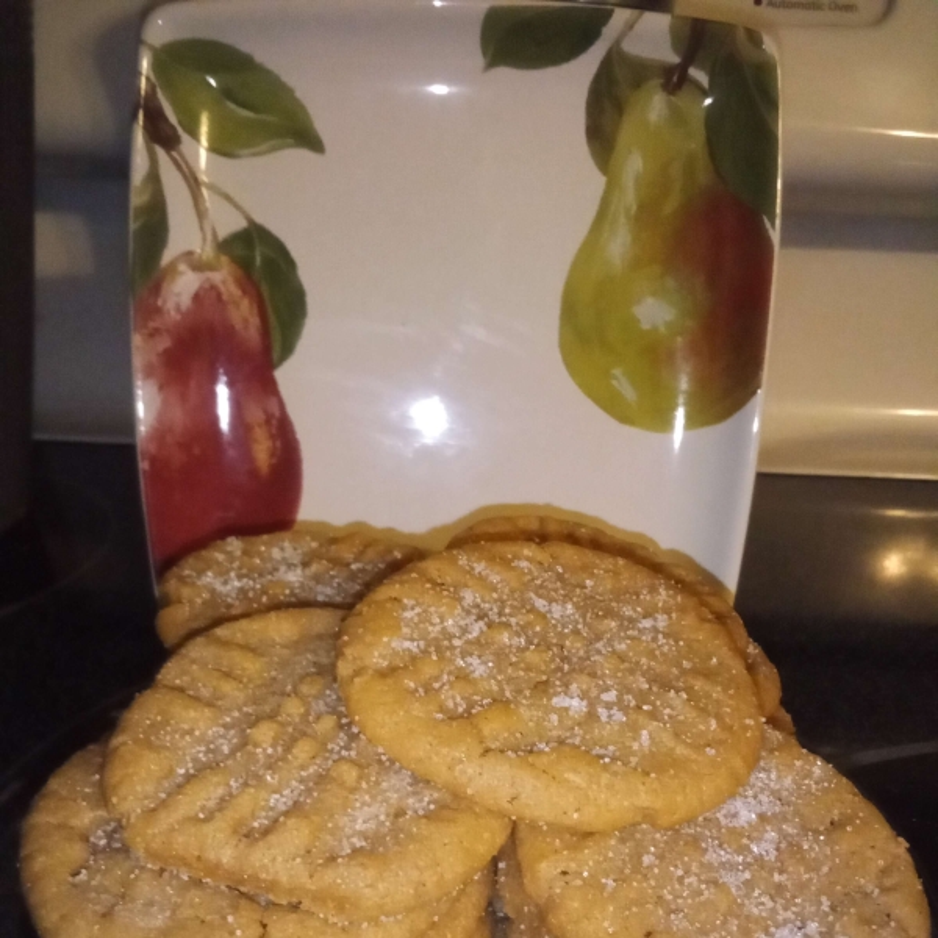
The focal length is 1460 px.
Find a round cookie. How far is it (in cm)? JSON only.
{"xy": [554, 687], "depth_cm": 28.5}
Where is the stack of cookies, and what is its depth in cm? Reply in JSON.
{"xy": [460, 762], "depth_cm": 27.3}
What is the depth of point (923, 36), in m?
0.358
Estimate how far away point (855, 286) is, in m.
0.414
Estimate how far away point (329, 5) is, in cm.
34.5
